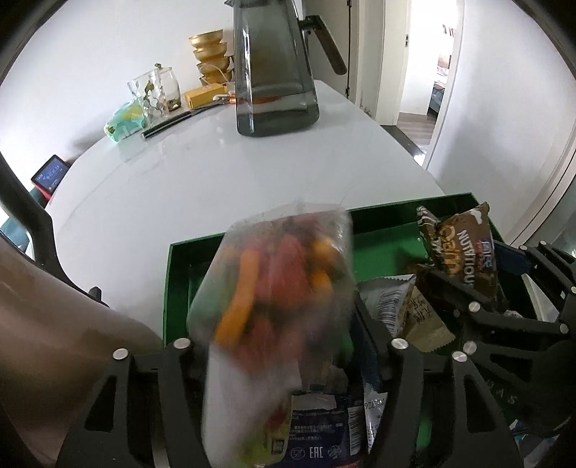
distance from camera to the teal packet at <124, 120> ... 14.3 inches
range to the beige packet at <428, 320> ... 4.9 inches
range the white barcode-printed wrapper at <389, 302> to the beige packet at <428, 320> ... 1.7 inches
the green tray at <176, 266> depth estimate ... 6.2 inches
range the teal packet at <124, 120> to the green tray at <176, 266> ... 19.3 inches
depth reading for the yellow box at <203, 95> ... 16.3 inches
